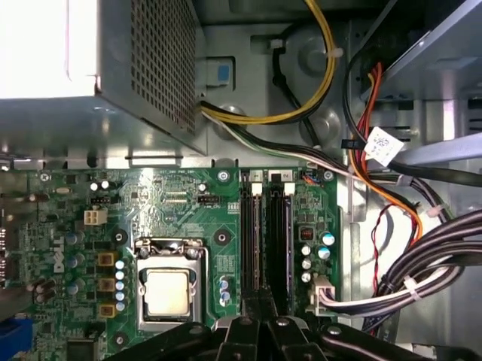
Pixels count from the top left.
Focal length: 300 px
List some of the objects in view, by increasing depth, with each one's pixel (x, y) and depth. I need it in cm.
- black cable bundle: [445, 245], 13.9 cm
- black cable bundle: [426, 191], 16.7 cm
- red cable: [363, 125], 17.4 cm
- white power connector: [321, 284], 18.7 cm
- white power connector: [91, 217], 20.5 cm
- black cable bundle: [303, 150], 20.5 cm
- silver CPU: [169, 294], 20.6 cm
- green motherboard: [111, 261], 20.7 cm
- black cable bundle: [279, 80], 21.6 cm
- blue plastic part: [224, 71], 22.1 cm

